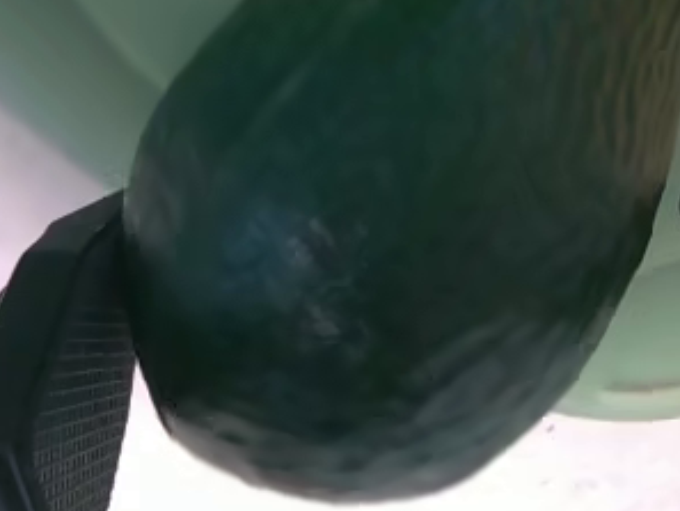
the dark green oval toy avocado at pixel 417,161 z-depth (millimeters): 93
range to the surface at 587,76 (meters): 0.101
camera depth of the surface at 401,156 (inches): 3.6
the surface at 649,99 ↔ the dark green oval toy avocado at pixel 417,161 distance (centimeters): 3.4
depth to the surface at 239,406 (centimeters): 10.1
